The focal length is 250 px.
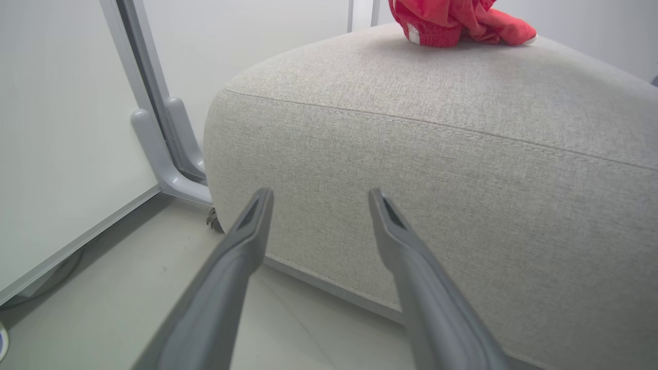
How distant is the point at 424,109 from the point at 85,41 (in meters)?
0.510

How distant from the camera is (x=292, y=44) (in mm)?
896

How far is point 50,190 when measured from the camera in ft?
1.209

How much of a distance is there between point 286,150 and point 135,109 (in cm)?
40.6

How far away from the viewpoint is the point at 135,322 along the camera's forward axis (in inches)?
15.08

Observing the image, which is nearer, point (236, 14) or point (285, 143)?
point (285, 143)

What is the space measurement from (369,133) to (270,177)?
11.7 centimetres

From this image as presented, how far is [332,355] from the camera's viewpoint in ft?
1.166

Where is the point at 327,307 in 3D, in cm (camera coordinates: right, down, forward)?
(-0.4, 21.8, 41.3)

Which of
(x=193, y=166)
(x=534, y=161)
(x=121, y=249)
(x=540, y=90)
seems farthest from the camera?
(x=193, y=166)

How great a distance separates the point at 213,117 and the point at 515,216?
319 mm

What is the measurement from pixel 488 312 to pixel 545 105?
0.627ft

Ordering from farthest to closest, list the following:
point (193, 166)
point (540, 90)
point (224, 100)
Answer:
point (193, 166) → point (224, 100) → point (540, 90)

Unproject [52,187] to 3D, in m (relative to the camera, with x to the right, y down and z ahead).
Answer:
(-0.436, 0.019, 0.370)

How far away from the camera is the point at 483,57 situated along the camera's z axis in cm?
26.8

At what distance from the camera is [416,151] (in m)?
0.203

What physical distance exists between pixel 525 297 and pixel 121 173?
63.5 centimetres

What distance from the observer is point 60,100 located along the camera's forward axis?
1.167ft

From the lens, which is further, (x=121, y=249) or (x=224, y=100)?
(x=121, y=249)

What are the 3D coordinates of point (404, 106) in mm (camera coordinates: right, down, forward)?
(64, -60, 214)

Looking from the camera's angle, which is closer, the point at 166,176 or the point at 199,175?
the point at 166,176

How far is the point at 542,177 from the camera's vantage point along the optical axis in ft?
0.573

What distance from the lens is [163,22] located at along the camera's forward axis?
0.472 m
